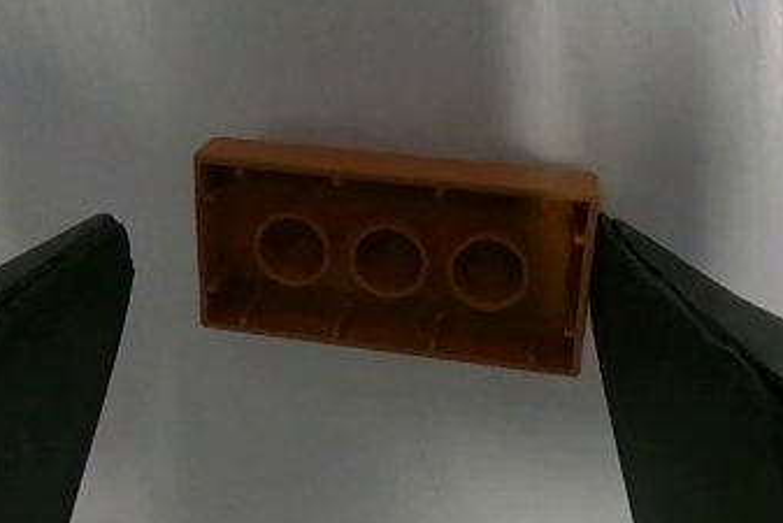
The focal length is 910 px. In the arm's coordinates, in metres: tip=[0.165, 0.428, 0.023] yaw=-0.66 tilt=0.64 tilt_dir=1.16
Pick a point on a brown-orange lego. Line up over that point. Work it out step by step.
Brown-orange lego: at (391, 252)
Where the gripper would land: (357, 237)
Offset right in the image ~ 0.005 m
Offset up in the image ~ -0.003 m
Image right, in the arm's axes = (cos(yaw), sin(yaw)) = (cos(-0.66), sin(-0.66)) = (0.790, -0.613)
Image up, in the arm's axes = (-sin(yaw), cos(yaw)) = (0.613, 0.790)
Move = offset right * image right + offset up * image up = 0.005 * (0.790, -0.613) + (-0.003) * (0.613, 0.790) = (0.002, -0.005) m
Goal = tip + move = (0.165, 0.428) + (0.002, -0.005) = (0.167, 0.423) m
Distance to move = sqrt(0.002**2 + (-0.005)**2) = 0.005 m
Lined up already (within 0.02 m)? 0.005 < 0.02, so yes
